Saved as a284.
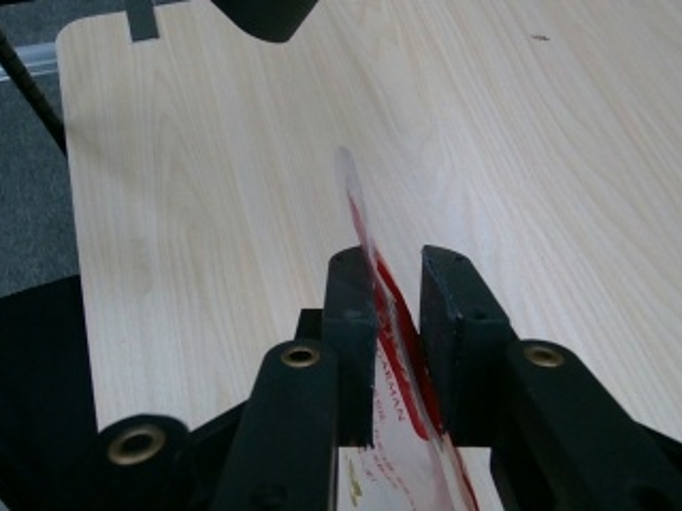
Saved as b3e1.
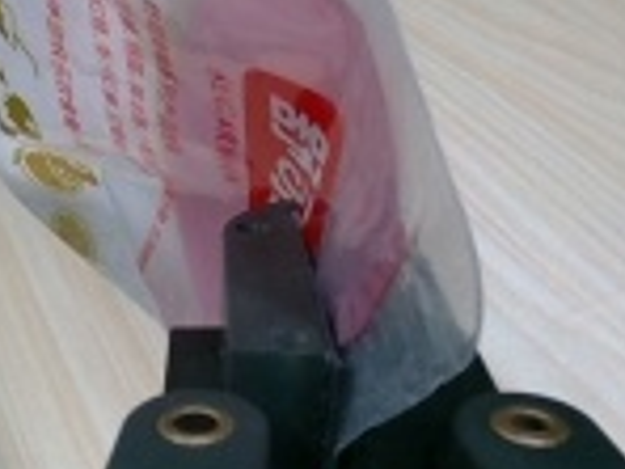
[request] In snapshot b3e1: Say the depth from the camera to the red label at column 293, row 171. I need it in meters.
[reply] The estimated depth of the red label at column 293, row 171 from the camera is 0.113 metres.
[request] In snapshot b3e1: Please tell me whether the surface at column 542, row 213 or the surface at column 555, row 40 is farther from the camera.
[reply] Between the surface at column 542, row 213 and the surface at column 555, row 40, the greater distance from the camera belongs to the surface at column 555, row 40.
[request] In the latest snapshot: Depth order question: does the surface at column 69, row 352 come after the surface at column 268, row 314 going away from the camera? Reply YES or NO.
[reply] YES.
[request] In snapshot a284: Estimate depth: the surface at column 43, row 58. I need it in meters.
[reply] The z-distance from the camera to the surface at column 43, row 58 is 1.081 metres.
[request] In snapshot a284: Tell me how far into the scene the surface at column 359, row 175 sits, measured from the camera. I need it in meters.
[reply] In camera coordinates, the surface at column 359, row 175 has a depth of 0.324 metres.
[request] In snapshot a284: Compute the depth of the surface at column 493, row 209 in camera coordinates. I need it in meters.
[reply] The surface at column 493, row 209 is at a depth of 0.318 metres.
